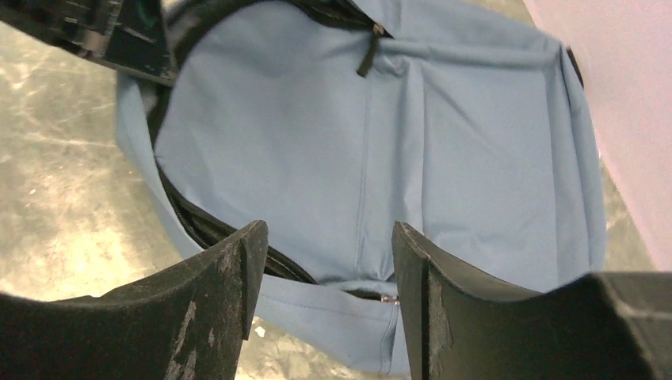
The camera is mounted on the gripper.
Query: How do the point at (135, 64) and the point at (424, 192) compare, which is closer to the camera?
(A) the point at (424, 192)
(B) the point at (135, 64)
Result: B
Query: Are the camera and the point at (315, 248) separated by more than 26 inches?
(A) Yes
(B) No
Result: B
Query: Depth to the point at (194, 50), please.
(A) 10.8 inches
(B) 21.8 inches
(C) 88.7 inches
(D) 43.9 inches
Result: A
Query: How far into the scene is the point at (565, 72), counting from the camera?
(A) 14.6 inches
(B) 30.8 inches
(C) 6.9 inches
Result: A
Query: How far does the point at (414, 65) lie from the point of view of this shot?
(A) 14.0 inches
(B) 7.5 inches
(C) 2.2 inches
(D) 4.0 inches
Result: A
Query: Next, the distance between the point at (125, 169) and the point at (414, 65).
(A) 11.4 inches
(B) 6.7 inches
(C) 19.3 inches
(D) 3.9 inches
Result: A
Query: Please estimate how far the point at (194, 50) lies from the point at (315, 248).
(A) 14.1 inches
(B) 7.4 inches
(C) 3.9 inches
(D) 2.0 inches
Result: B
